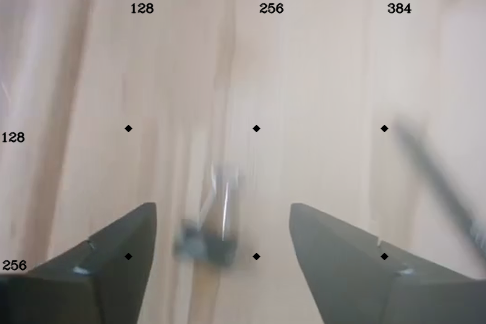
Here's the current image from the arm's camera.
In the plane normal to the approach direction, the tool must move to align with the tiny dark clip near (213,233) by 0.2 inches left and 1.6 inches down.
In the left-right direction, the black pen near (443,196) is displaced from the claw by 5.0 inches right.
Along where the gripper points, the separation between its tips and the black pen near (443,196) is 2.2 inches.
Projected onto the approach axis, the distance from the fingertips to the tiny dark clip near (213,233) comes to 2.2 inches.
